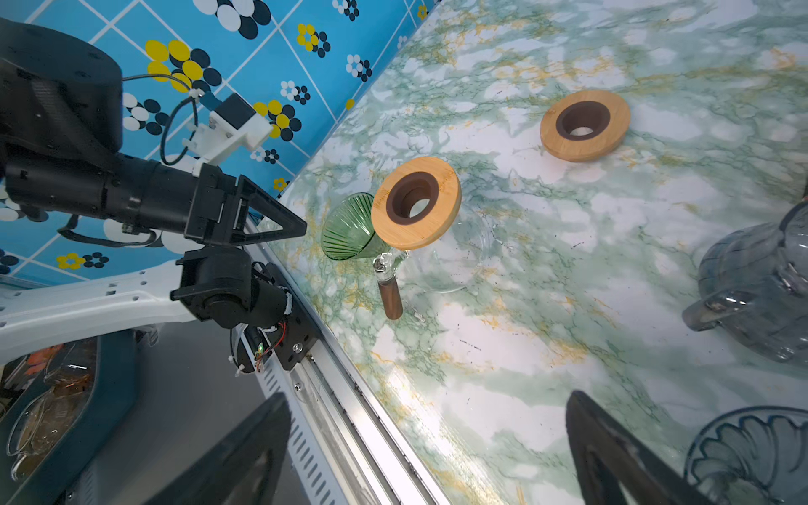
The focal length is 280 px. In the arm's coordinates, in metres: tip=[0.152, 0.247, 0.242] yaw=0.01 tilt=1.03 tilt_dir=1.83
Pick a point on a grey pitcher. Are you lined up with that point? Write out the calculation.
Grey pitcher: pixel (753, 269)
Going straight down, the gripper lands at: (514, 412)
Error right in the image ≈ 0.190 m
Error up in the image ≈ 0.081 m
Image right, in the arm's axes = (cos(yaw), sin(yaw)) = (cos(0.01), sin(0.01)) = (1.000, 0.010)
Image up, in the arm's axes = (-sin(yaw), cos(yaw)) = (-0.010, 1.000)
Move = error right × image right + error up × image up = 0.190 × (1.000, 0.010) + 0.081 × (-0.010, 1.000) = (0.189, 0.083) m
Target = tip + move = (0.152, 0.247) + (0.189, 0.083) = (0.341, 0.330) m
Distance to move = √(0.189² + 0.083²) = 0.206 m
Lined up (within 0.02 m)? 0.206 ≥ 0.02, so no
